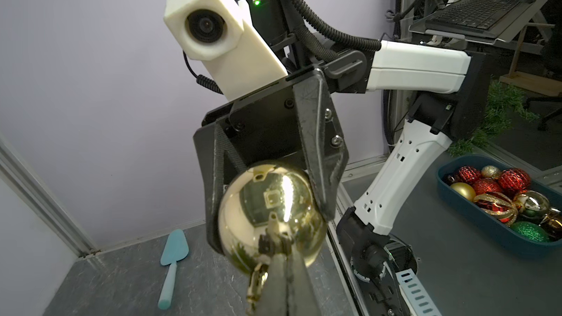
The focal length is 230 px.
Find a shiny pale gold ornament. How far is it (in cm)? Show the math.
Position in the image: (270, 218)
Edge pixels: (218, 223), (317, 209)
Apparent span = sqrt((317 - 218)^2 + (223 - 209)^2) = 100 px
Real span ≈ 4.6 cm
Distance = focal length * real span / apparent span = 230 * 4.6 / 100 = 10.6 cm
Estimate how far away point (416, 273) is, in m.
0.485
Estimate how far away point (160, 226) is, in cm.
74.0
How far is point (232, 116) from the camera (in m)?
0.149
